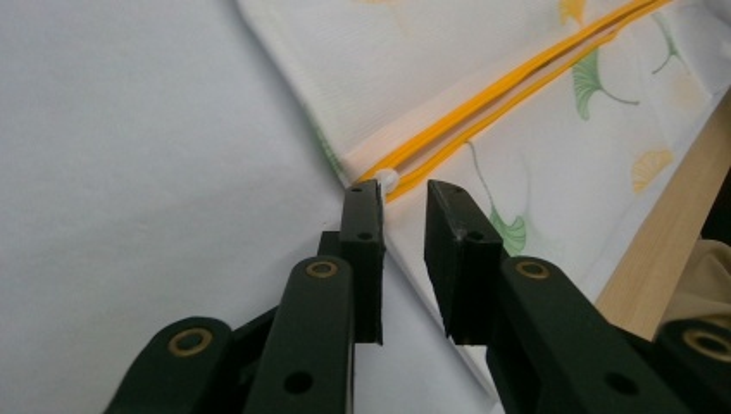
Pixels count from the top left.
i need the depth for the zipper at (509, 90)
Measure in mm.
Approximately 190mm.
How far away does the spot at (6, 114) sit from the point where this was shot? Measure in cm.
Approximately 9.8cm.
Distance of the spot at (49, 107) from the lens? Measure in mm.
Approximately 103mm.
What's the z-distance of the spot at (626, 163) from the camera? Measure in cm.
Approximately 23.4cm.
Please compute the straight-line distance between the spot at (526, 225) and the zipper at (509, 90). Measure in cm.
Approximately 6.9cm.
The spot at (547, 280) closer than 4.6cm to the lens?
No.
